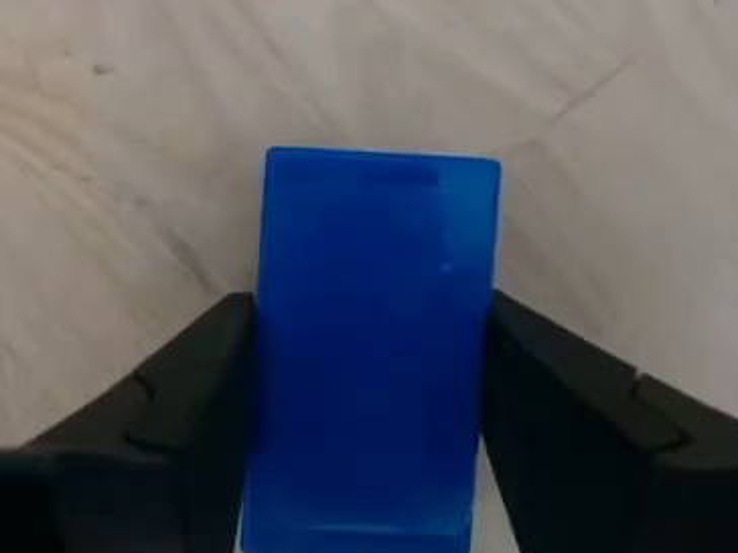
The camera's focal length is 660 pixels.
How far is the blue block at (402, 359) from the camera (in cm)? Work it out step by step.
Physical span ≈ 3.2 cm
Opposite edges: (257, 350), (482, 365)
Apparent span = sqrt((482 - 257)^2 + (365 - 350)^2) = 225 px
Distance = focal length * physical span / apparent span = 660 * 3.2 / 225 = 9.4 cm
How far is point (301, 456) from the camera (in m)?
0.09
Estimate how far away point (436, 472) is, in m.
0.09
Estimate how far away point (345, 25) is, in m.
0.11
